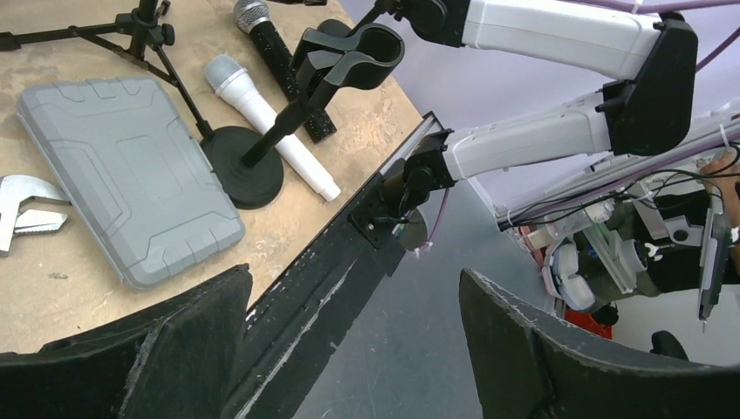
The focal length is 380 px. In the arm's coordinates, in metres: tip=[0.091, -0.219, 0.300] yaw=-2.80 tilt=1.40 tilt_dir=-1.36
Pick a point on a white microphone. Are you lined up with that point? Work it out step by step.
White microphone: at (227, 76)
Where the gripper would land if it went straight down: (165, 357)
Gap right in the picture ≈ -0.022 m (as if seen from straight overhead; perspective puts the point's pixel right of the landing spot)
Gap up in the picture ≈ 0.314 m
Picture right, in the arm's axes = (cos(yaw), sin(yaw)) = (cos(-2.80), sin(-2.80)) = (-0.942, -0.335)
Picture up, in the arm's axes = (-sin(yaw), cos(yaw)) = (0.335, -0.942)
Move = gap right × picture right + gap up × picture up = -0.022 × (-0.942, -0.335) + 0.314 × (0.335, -0.942) = (0.126, -0.288) m
Target = tip + move = (0.091, -0.219) + (0.126, -0.288) = (0.217, -0.507) m
Length of the move = √(0.126² + (-0.288)²) = 0.314 m
Lined up (within 0.02 m)? 0.314 ≥ 0.02, so no
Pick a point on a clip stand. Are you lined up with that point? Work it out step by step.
Clip stand: at (338, 61)
Where the gripper would land if it went straight down: (165, 357)
Gap right in the picture ≈ 0.020 m
Gap up in the picture ≈ 0.196 m
Picture right, in the arm's axes = (cos(yaw), sin(yaw)) = (cos(-2.80), sin(-2.80)) = (-0.942, -0.335)
Picture up, in the arm's axes = (-sin(yaw), cos(yaw)) = (0.335, -0.942)
Move = gap right × picture right + gap up × picture up = 0.020 × (-0.942, -0.335) + 0.196 × (0.335, -0.942) = (0.047, -0.191) m
Target = tip + move = (0.091, -0.219) + (0.047, -0.191) = (0.138, -0.410) m
Length of the move = √(0.047² + (-0.191)²) = 0.197 m
Lined up (within 0.02 m)? 0.197 ≥ 0.02, so no
